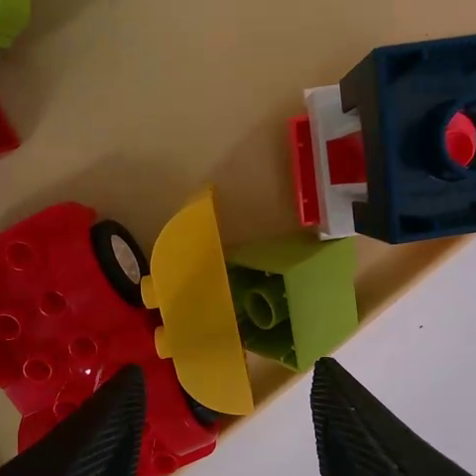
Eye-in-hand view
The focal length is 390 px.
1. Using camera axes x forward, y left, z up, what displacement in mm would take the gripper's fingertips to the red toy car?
[14, 50, 15]
